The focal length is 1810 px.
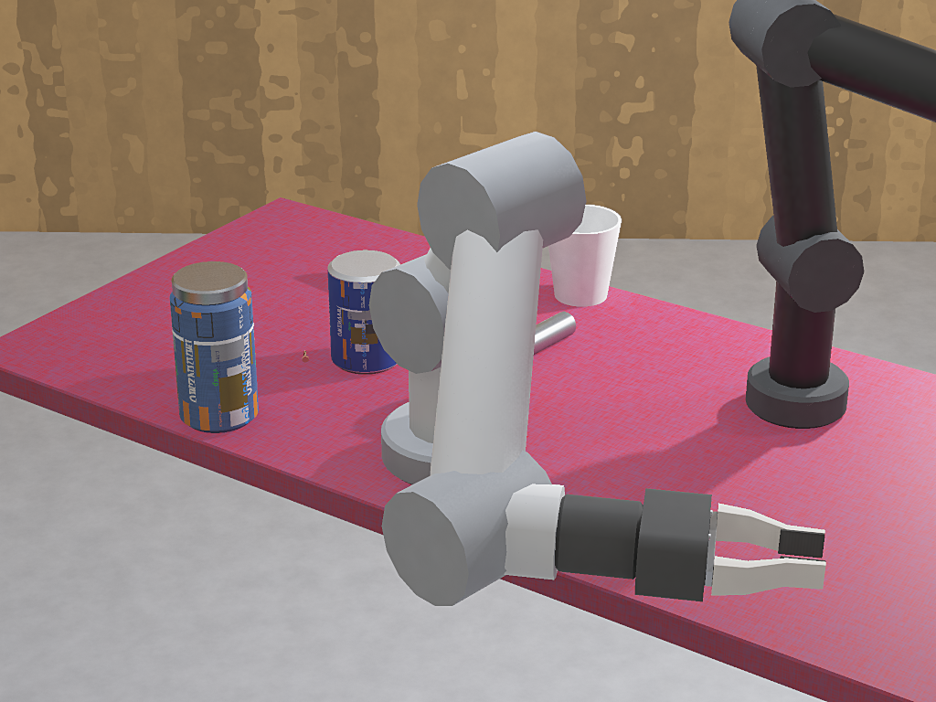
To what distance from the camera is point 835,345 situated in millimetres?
3807

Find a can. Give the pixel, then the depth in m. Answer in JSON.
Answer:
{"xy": [354, 312], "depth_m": 1.822}

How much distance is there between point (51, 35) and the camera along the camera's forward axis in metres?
4.120

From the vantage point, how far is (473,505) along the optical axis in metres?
1.396

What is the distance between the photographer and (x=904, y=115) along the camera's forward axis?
13.604 ft

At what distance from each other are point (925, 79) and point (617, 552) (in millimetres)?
499

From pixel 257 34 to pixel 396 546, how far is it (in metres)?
2.836

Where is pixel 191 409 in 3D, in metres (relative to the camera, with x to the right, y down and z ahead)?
(-0.265, 0.056, 1.737)

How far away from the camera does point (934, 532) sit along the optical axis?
1592 mm

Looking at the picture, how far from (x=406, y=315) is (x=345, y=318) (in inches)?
9.48

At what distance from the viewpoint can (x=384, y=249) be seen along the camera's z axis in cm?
213.8

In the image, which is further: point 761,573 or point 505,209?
point 505,209

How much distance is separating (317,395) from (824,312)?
50.6 cm

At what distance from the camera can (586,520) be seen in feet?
4.616

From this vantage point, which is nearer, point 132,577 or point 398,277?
point 398,277

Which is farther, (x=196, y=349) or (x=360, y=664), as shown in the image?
(x=360, y=664)

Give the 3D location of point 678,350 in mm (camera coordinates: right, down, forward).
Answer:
(222, 0, 1905)

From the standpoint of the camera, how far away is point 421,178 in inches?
167.41
